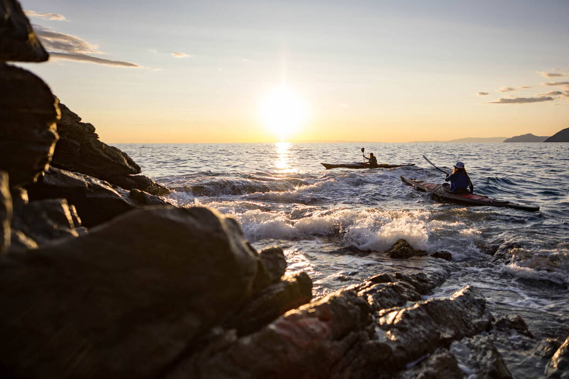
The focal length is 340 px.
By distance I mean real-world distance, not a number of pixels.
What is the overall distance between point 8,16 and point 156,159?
53.9 m

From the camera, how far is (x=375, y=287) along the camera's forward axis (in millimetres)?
6249

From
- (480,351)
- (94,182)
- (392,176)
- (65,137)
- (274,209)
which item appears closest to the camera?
(480,351)

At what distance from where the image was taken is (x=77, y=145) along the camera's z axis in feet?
43.6

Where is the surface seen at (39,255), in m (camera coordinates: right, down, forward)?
(-2.12, 0.57, 3.04)

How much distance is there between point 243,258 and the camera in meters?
3.67

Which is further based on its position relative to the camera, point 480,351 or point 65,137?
point 65,137

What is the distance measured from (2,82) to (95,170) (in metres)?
11.0

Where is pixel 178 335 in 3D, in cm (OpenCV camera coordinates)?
(-100, 138, 325)

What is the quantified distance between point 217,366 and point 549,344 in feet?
18.7

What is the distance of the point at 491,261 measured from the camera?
1000 cm

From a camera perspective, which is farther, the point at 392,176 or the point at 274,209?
the point at 392,176

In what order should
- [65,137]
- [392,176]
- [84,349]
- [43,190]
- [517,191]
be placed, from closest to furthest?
[84,349] → [43,190] → [65,137] → [517,191] → [392,176]

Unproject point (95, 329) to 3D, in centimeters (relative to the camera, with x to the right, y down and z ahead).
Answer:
(-165, 123, 305)

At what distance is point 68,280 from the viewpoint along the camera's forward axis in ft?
9.93

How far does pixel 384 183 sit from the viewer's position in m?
27.8

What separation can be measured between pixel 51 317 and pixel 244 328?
6.04 feet

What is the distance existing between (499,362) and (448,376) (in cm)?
105

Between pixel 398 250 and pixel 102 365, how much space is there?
8743mm

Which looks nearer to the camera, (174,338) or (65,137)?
(174,338)

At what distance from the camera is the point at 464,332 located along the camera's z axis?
539cm

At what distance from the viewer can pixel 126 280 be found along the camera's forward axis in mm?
3120

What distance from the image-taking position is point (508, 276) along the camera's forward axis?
8836 mm
